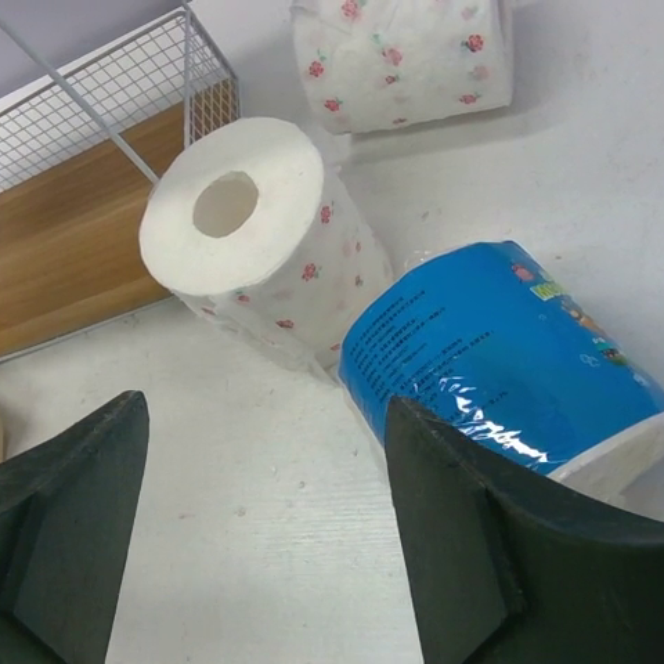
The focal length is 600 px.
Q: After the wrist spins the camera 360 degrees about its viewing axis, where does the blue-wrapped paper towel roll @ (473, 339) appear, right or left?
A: right
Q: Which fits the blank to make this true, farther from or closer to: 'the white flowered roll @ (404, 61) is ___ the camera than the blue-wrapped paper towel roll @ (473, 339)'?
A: farther from
